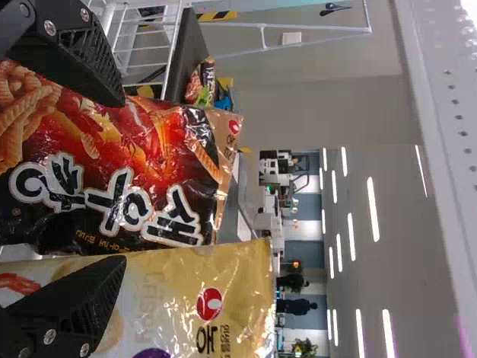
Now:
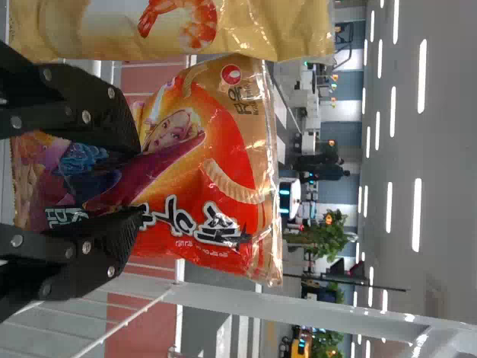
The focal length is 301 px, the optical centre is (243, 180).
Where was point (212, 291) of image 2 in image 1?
out of view
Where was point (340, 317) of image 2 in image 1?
out of view
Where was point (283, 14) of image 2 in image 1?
out of view
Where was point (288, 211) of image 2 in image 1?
hidden
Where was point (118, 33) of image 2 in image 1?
out of view
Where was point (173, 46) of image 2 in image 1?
out of view
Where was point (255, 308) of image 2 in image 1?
out of view
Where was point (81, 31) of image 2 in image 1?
out of view
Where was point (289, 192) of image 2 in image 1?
hidden
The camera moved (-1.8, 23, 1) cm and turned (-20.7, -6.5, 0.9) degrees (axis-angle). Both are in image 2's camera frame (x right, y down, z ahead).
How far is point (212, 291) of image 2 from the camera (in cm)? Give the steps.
In image 1: out of view, so can't triangulate
Depth by eye ≈ 25.5 cm
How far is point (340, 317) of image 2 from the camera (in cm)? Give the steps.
In image 1: out of view, so can't triangulate
Depth by eye ≈ 22.3 cm
